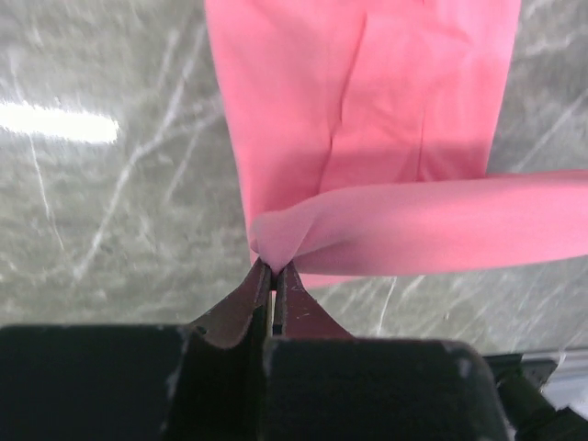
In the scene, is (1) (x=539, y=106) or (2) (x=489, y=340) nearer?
(1) (x=539, y=106)

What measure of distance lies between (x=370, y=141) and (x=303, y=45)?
8.1 cm

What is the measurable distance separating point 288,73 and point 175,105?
72mm

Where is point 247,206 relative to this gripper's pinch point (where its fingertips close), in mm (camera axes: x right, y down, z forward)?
(-26, -29, 107)

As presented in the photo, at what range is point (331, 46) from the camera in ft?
0.73

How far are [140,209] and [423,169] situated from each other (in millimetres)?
213

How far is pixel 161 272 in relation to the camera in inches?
10.82

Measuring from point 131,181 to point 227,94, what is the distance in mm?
85

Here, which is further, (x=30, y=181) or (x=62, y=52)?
(x=30, y=181)

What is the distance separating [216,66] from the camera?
0.21 meters

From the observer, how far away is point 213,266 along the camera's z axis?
0.29 meters

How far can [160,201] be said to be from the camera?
24.7 centimetres

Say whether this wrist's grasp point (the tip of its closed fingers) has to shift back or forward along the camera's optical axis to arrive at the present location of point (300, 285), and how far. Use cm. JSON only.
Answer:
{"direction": "back", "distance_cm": 3.8}

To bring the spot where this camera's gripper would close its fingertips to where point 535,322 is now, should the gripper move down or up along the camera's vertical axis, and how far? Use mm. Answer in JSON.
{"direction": "down", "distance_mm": 116}

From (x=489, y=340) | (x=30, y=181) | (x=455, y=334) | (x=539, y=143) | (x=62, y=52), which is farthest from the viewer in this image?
(x=489, y=340)

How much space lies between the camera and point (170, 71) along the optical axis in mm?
210

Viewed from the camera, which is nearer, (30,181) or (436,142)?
(30,181)

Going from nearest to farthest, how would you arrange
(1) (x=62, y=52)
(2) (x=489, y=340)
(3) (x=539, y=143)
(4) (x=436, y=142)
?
(1) (x=62, y=52), (4) (x=436, y=142), (3) (x=539, y=143), (2) (x=489, y=340)

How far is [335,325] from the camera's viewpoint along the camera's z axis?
79mm

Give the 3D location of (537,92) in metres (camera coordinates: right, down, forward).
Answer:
(0.201, -0.108, 0.293)

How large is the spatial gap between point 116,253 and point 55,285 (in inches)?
1.95

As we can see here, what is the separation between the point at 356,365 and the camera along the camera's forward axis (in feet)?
0.10

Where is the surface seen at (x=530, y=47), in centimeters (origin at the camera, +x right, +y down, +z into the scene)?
(18.1, -13.3, 27.0)

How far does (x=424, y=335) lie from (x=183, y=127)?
0.35 meters

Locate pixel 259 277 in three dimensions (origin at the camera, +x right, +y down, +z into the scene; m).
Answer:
(-0.011, 0.018, 0.118)

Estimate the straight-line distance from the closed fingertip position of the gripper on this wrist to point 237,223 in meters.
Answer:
0.13

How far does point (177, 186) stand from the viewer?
24.6cm
